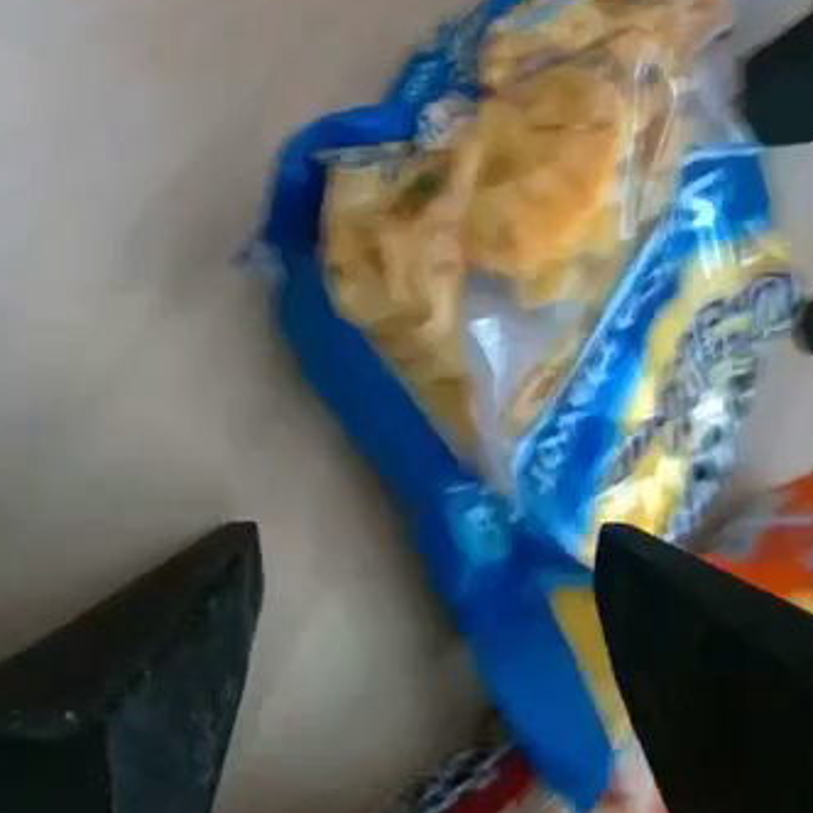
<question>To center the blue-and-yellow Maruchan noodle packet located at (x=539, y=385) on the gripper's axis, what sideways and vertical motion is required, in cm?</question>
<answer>right by 1.6 centimetres and up by 2.2 centimetres</answer>
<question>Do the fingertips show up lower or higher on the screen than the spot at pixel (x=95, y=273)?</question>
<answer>lower</answer>
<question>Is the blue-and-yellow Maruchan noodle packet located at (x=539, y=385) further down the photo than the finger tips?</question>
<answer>no</answer>
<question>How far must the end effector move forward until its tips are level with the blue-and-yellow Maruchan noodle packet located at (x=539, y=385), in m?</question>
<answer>0.007 metres</answer>
